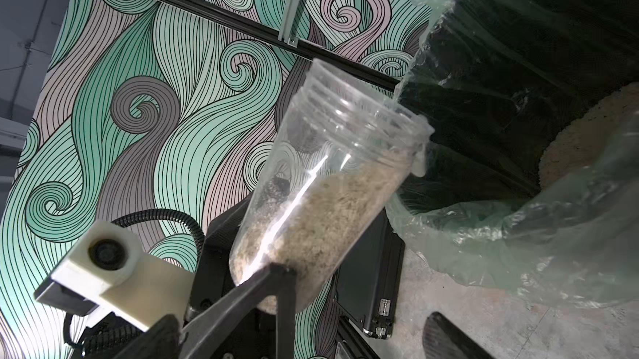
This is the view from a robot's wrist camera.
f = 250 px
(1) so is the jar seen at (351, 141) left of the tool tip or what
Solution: no
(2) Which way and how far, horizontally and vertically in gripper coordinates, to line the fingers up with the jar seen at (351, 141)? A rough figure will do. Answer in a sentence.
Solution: The alignment correction needed for the jar seen at (351, 141) in gripper coordinates is 2 centimeters right and 6 centimeters up.
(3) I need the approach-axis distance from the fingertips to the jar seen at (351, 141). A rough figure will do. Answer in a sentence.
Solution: Along the tool axis, the jar seen at (351, 141) sits beyond the tool tip by 3 centimeters.
